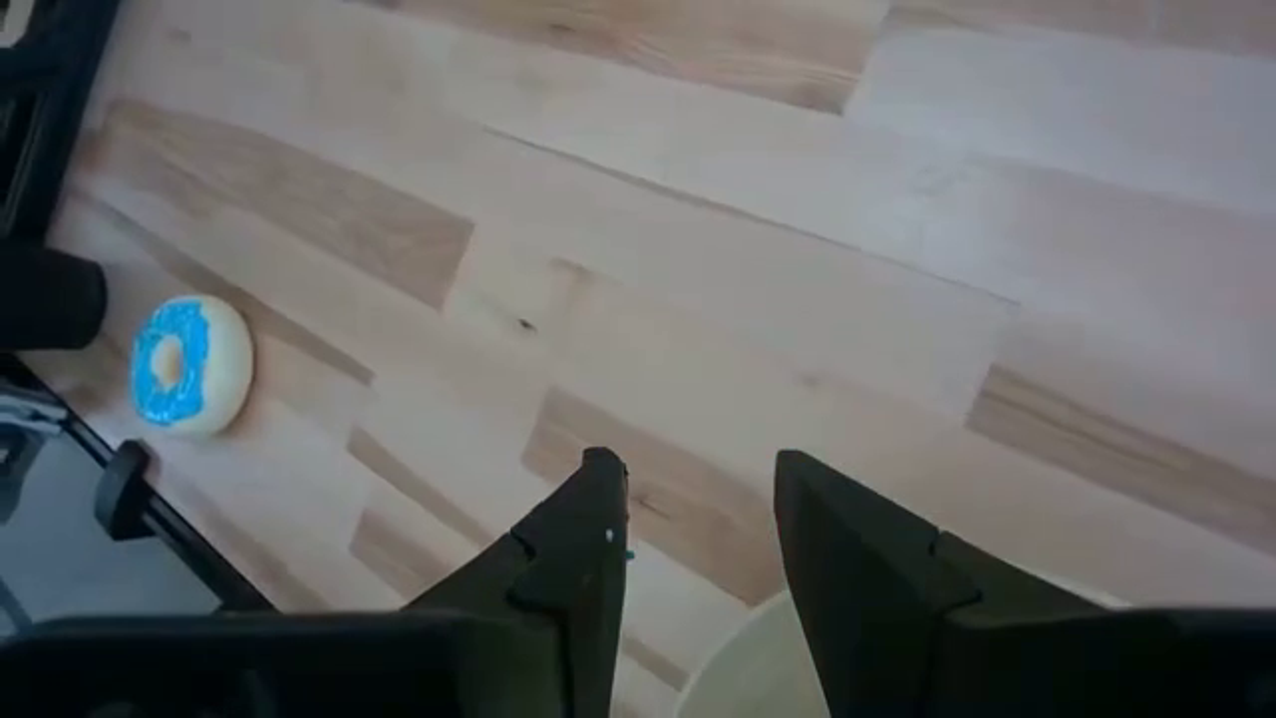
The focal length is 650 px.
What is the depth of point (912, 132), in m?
0.224
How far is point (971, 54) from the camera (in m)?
0.218
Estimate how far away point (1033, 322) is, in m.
0.203
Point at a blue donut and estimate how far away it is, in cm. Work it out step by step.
Pixel: (170, 405)
Endpoints: (170, 304), (170, 425)
Apparent size = 425 − 304 = 121 px
Real size ≈ 6.8 cm
Depth = focal length × real size / apparent size = 650 × 6.8 / 121 = 36.5 cm
